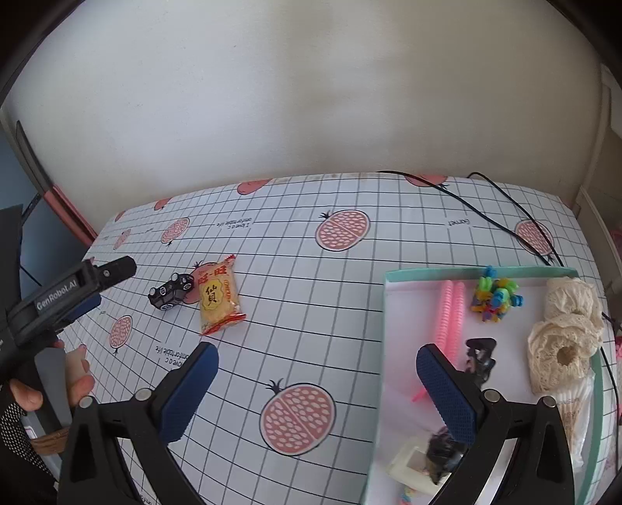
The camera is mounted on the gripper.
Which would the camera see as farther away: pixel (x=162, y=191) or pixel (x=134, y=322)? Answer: Pixel (x=162, y=191).
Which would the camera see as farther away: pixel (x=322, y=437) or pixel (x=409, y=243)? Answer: Pixel (x=409, y=243).
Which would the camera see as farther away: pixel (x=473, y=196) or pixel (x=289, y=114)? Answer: Pixel (x=289, y=114).
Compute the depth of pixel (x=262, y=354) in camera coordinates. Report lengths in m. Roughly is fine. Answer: 0.22 m.
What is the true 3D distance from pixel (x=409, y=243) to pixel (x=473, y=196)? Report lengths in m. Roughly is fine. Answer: 0.14 m.
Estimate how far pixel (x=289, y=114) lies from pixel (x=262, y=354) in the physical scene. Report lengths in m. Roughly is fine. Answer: 0.38 m.
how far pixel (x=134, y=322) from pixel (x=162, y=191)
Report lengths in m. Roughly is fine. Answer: 0.48 m.
